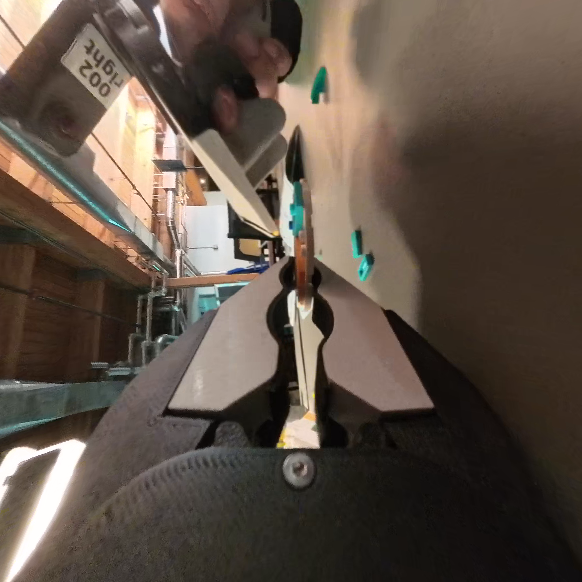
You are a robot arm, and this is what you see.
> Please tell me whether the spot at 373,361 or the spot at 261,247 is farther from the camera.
The spot at 261,247 lies farther out.
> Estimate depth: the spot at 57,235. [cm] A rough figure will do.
Roughly 311 cm from the viewpoint.
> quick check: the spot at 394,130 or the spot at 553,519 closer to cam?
The spot at 553,519, it seems.
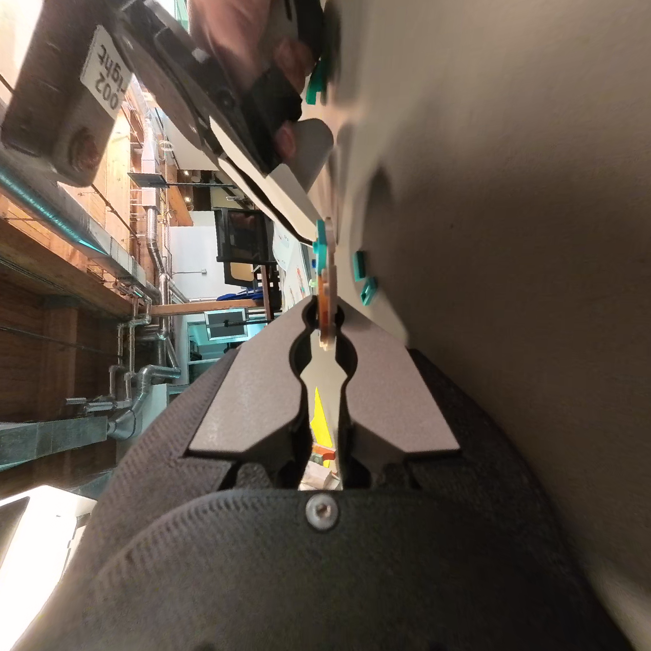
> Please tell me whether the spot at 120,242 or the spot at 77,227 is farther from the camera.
The spot at 120,242 lies farther out.
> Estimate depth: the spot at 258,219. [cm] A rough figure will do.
Roughly 222 cm from the viewpoint.
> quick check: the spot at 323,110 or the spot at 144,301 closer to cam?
The spot at 323,110, it seems.
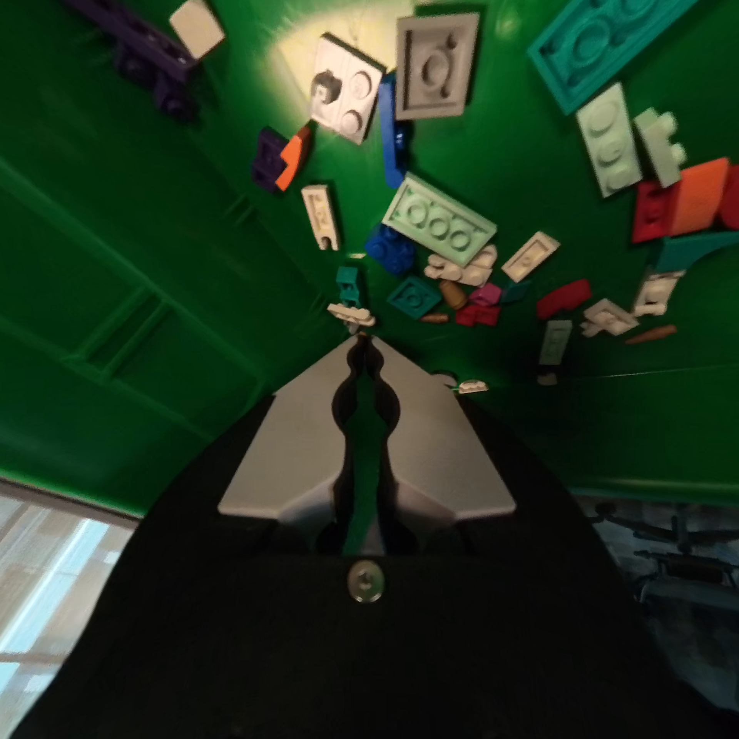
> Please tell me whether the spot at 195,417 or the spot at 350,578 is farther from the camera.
The spot at 195,417 lies farther out.
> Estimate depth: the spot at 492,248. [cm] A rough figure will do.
Roughly 10 cm from the viewpoint.
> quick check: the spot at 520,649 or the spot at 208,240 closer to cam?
The spot at 520,649, it seems.
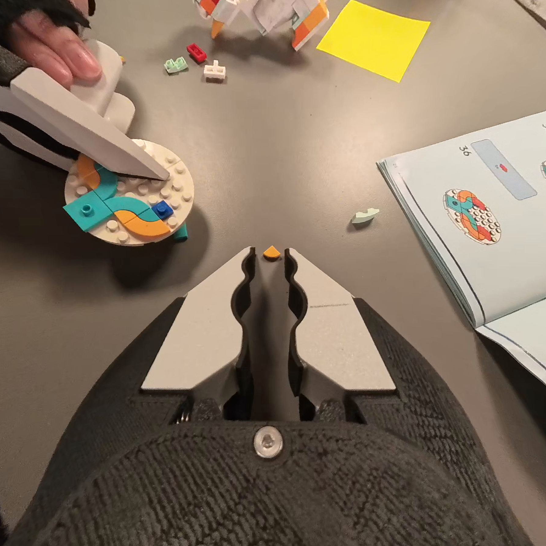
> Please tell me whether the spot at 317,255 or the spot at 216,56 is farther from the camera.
The spot at 216,56 lies farther out.
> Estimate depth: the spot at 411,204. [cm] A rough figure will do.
Roughly 17 cm from the viewpoint.
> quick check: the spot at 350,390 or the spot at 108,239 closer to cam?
The spot at 350,390, it seems.
